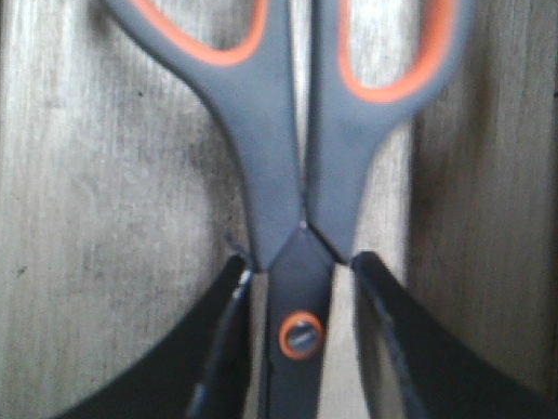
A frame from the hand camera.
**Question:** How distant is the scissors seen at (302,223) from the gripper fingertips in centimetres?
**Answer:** 1.7 centimetres

